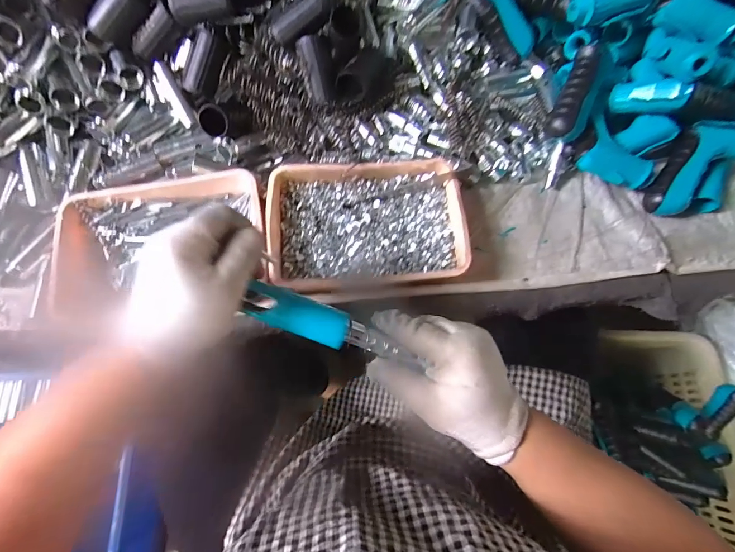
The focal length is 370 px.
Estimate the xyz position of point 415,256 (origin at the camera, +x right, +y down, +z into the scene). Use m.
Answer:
(0.051, -0.021, 0.399)

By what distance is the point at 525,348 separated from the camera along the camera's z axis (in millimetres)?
533

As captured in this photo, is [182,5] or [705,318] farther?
[705,318]

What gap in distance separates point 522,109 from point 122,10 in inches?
17.97

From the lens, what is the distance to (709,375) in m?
0.697

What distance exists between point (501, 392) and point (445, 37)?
1.359ft

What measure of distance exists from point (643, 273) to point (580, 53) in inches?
10.05

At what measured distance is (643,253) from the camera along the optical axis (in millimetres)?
418

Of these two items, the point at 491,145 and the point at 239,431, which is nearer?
the point at 491,145

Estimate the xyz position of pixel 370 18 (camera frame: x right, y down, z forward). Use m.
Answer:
(0.004, -0.308, 0.448)

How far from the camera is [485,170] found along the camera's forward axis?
442 millimetres

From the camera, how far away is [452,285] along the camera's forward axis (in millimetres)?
407

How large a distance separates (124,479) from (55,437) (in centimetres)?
31.2

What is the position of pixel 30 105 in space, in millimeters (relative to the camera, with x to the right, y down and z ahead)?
(-351, -178, 391)

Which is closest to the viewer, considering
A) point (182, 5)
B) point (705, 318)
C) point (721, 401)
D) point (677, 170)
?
point (182, 5)

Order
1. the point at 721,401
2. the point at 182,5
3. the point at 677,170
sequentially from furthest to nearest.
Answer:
the point at 721,401
the point at 677,170
the point at 182,5

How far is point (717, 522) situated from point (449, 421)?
753mm

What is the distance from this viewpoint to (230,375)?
25.93 inches

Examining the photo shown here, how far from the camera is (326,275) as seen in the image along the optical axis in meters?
0.391

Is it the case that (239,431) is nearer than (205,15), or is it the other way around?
(205,15)

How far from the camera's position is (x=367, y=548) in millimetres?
224

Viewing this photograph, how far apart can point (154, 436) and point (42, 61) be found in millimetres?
507

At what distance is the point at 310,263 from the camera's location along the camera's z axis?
1.299 feet
